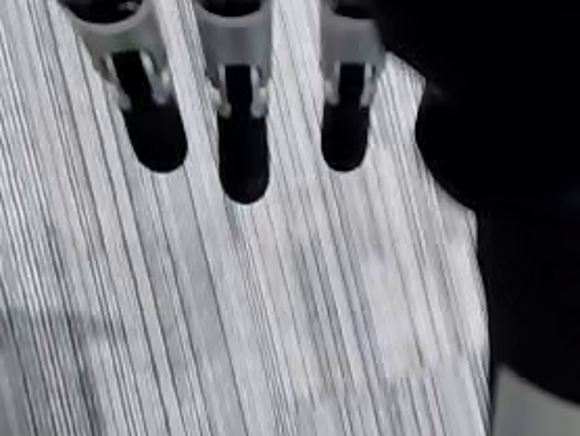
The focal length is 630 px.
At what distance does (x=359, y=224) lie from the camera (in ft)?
1.913

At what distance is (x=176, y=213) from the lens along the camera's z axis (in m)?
0.506

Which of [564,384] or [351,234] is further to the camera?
[351,234]

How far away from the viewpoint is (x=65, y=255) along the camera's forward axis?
1.511 ft

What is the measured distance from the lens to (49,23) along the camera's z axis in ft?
1.631

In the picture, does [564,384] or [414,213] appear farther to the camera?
[414,213]

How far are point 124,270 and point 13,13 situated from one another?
0.200m

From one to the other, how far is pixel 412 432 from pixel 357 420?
5.9 centimetres

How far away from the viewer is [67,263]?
460mm

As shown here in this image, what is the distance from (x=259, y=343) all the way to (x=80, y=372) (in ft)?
0.459

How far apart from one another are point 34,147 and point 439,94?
45.2 centimetres

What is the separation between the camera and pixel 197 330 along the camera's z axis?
0.488m

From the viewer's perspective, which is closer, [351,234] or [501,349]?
[501,349]

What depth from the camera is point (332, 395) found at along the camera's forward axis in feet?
1.719

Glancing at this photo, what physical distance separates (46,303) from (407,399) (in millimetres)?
316

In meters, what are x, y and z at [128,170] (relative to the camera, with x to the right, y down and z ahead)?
(-0.122, -0.035, 0.497)

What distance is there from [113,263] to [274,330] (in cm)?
13.8

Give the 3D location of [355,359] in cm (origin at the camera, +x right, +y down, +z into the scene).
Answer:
(5.9, 12.5, 54.2)

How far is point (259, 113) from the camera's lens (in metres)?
0.166

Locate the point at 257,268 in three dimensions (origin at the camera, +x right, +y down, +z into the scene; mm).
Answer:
(-25, 43, 525)

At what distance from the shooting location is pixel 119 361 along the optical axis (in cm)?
45.8
